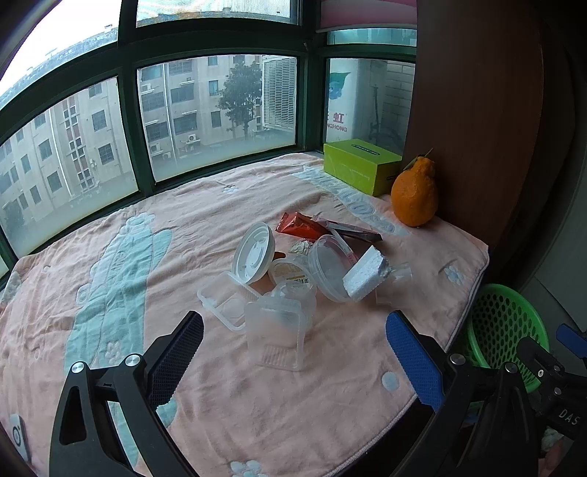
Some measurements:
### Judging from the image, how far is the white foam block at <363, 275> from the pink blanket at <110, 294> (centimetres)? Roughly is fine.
41

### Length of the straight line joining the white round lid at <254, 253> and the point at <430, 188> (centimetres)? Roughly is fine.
36

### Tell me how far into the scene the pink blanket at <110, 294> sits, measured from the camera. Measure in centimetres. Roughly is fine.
29

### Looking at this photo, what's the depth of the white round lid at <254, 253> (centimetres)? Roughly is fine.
33

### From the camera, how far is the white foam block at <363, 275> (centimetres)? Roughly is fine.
26

